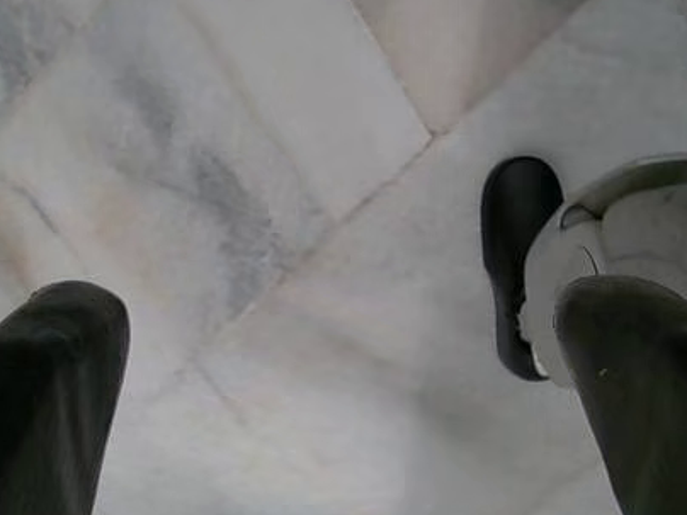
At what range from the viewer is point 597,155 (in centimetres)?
59.7

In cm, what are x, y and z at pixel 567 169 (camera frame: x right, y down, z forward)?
(19.0, -7.5, 60.0)

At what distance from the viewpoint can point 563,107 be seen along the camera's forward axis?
592 millimetres

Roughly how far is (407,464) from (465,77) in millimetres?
359

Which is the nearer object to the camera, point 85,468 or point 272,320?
point 85,468

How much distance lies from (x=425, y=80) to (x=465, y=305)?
20.0 centimetres

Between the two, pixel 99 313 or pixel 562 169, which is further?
pixel 562 169

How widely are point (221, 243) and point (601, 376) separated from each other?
555 mm

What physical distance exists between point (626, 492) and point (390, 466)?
598 millimetres

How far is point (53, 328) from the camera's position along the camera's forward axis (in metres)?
0.08

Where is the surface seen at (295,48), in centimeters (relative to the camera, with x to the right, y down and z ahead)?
(-4.2, -18.0, 59.4)

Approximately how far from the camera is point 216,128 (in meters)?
0.61

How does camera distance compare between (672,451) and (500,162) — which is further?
(500,162)

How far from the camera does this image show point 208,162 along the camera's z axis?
0.61 m

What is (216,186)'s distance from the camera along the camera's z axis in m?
0.62

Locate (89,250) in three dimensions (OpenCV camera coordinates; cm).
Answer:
(-23.9, -0.6, 63.7)

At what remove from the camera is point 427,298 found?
2.058 ft

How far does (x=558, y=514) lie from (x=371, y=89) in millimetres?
430

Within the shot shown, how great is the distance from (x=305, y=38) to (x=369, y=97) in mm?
75

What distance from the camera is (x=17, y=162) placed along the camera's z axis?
625mm

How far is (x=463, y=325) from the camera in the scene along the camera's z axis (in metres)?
0.63
